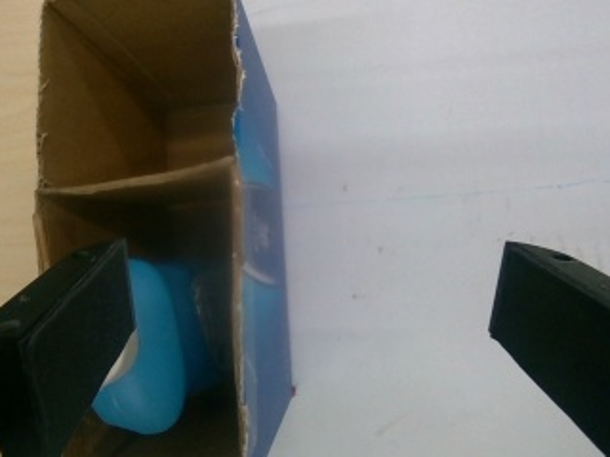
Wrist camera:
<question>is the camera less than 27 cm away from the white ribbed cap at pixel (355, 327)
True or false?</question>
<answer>No white ribbed cap in view, so I can't say.</answer>
